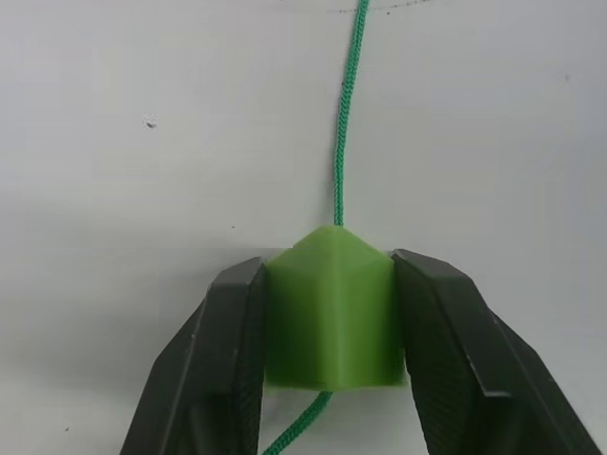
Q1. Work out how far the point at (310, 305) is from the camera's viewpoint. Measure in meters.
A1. about 0.080 m

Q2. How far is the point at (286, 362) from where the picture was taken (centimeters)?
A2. about 8.3 cm

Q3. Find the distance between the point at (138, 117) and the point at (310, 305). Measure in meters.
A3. about 0.072 m

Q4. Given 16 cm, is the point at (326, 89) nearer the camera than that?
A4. yes

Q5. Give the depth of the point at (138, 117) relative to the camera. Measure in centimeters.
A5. about 11.2 cm

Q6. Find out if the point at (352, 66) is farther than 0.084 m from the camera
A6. yes

